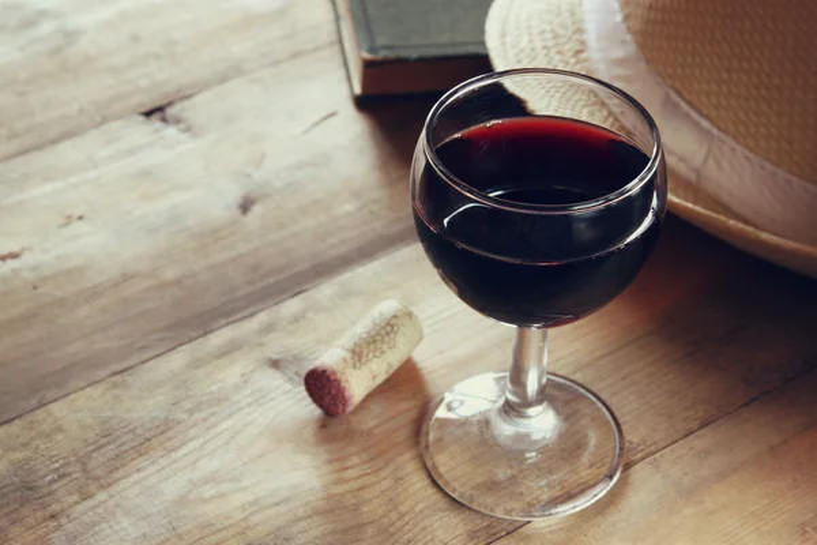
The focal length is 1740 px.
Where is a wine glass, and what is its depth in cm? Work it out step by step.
Position in the image: (534, 270)
Edge pixels: (518, 515), (546, 70)
Apparent size = sqrt((546 - 518)^2 + (515 - 70)^2) = 446 px
True size: about 12.8 cm
Depth = focal length * true size / apparent size = 1740 * 12.8 / 446 = 49.9 cm
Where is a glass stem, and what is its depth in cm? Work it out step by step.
Position in the image: (527, 374)
Edge pixels: (522, 417), (533, 329)
Apparent size = sqrt((533 - 522)^2 + (417 - 329)^2) = 89 px
True size: about 2.8 cm
Depth = focal length * true size / apparent size = 1740 * 2.8 / 89 = 54.7 cm
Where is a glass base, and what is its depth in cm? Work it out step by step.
Position in the image: (523, 447)
Edge pixels: (420, 442), (621, 455)
Apparent size = sqrt((621 - 420)^2 + (455 - 442)^2) = 201 px
True size: about 6.4 cm
Depth = focal length * true size / apparent size = 1740 * 6.4 / 201 = 55.4 cm
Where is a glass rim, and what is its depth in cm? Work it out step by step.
Position in the image: (538, 207)
Edge pixels: (424, 131), (661, 158)
Apparent size = sqrt((661 - 424)^2 + (158 - 131)^2) = 239 px
True size: about 6.5 cm
Depth = focal length * true size / apparent size = 1740 * 6.5 / 239 = 47.3 cm
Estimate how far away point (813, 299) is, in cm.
58.8
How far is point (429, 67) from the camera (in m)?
0.647
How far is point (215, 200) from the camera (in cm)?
62.3
